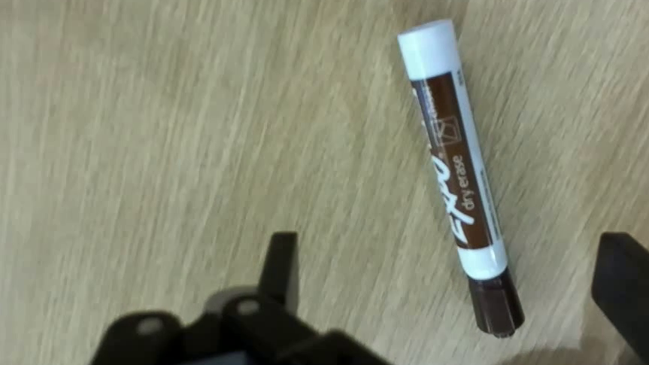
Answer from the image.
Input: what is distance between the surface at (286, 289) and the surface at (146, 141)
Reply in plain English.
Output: My estimate is 100 millimeters.
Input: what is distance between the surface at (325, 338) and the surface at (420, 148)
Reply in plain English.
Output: My estimate is 111 millimeters.
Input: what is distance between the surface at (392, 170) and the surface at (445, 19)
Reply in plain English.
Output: My estimate is 55 millimeters.
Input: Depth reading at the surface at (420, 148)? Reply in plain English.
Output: Somewhere near 196 millimeters.
